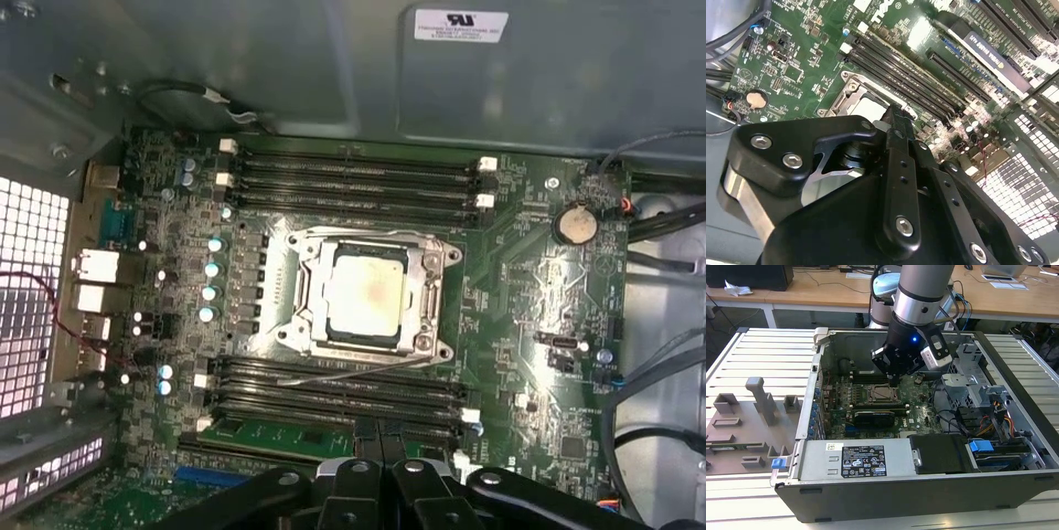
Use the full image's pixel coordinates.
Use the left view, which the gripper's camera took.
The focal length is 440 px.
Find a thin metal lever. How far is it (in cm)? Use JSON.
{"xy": [331, 375], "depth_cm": 25.1}
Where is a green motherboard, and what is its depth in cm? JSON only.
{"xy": [530, 287], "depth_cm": 24.7}
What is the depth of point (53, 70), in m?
0.181
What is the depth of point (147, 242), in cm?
25.8
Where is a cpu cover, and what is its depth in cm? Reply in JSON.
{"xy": [430, 289], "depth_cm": 24.6}
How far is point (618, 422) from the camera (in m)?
0.250
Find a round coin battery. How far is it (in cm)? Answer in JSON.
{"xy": [575, 224], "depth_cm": 24.2}
